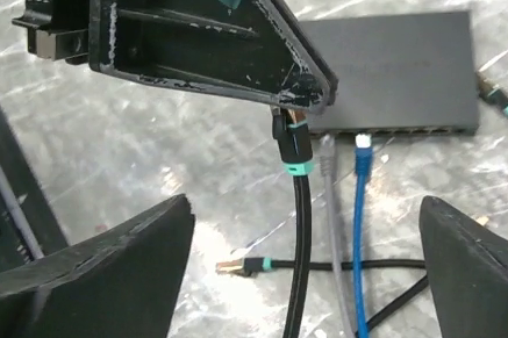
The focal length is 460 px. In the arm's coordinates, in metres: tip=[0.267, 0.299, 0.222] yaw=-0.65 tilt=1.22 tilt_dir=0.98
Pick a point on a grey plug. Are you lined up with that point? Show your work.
Grey plug: pixel (329, 153)
Spot straight below the gripper: (359, 264)
Offset right in the picture: about -0.022 m
Offset up in the picture: about 0.085 m
Picture right, in the arm's axes = (cos(yaw), sin(yaw)) = (cos(-0.65), sin(-0.65)) = (0.796, -0.605)
Picture up, in the arm's axes = (-sin(yaw), cos(yaw)) = (0.605, 0.796)
Move = offset right * picture right + offset up * picture up = -0.022 * (0.796, -0.605) + 0.085 * (0.605, 0.796) = (0.034, 0.081) m
New position = tip + move = (0.267, 0.299) + (0.034, 0.081) = (0.301, 0.380) m
Distance to move = sqrt(0.034^2 + 0.081^2) = 0.088 m
Lined up (within 0.02 m)? 0.088 >= 0.02, so no
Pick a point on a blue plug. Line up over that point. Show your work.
Blue plug: pixel (363, 156)
Spot straight below the gripper: (359, 264)
Offset right in the picture: about 0.005 m
Offset up in the picture: about 0.081 m
Picture right, in the arm's axes = (cos(yaw), sin(yaw)) = (cos(-0.65), sin(-0.65)) = (0.796, -0.605)
Picture up, in the arm's axes = (-sin(yaw), cos(yaw)) = (0.605, 0.796)
Move = offset right * picture right + offset up * picture up = 0.005 * (0.796, -0.605) + 0.081 * (0.605, 0.796) = (0.053, 0.061) m
New position = tip + move = (0.267, 0.299) + (0.053, 0.061) = (0.320, 0.360) m
Distance to move = sqrt(0.053^2 + 0.061^2) = 0.081 m
Lined up already (within 0.02 m)? 0.081 >= 0.02, so no
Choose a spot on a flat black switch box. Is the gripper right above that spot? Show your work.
Flat black switch box: pixel (405, 66)
Spot straight below the gripper: (359, 264)
Offset right in the picture: about 0.040 m
Offset up in the picture: about 0.151 m
Picture right, in the arm's axes = (cos(yaw), sin(yaw)) = (cos(-0.65), sin(-0.65)) = (0.796, -0.605)
Picture up, in the arm's axes = (-sin(yaw), cos(yaw)) = (0.605, 0.796)
Move = offset right * picture right + offset up * picture up = 0.040 * (0.796, -0.605) + 0.151 * (0.605, 0.796) = (0.123, 0.096) m
New position = tip + move = (0.267, 0.299) + (0.123, 0.096) = (0.390, 0.395) m
Distance to move = sqrt(0.123^2 + 0.096^2) = 0.156 m
Lined up (within 0.02 m)? 0.156 >= 0.02, so no
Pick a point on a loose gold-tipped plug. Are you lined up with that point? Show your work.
Loose gold-tipped plug: pixel (236, 267)
Spot straight below the gripper: (359, 264)
Offset right in the picture: about -0.098 m
Offset up in the picture: about 0.000 m
Picture right, in the arm's axes = (cos(yaw), sin(yaw)) = (cos(-0.65), sin(-0.65)) = (0.796, -0.605)
Picture up, in the arm's axes = (-sin(yaw), cos(yaw)) = (0.605, 0.796)
Move = offset right * picture right + offset up * picture up = -0.098 * (0.796, -0.605) + 0.000 * (0.605, 0.796) = (-0.078, 0.059) m
New position = tip + move = (0.267, 0.299) + (-0.078, 0.059) = (0.189, 0.358) m
Distance to move = sqrt((-0.078)^2 + 0.059^2) = 0.098 m
Lined up (within 0.02 m)? 0.098 >= 0.02, so no
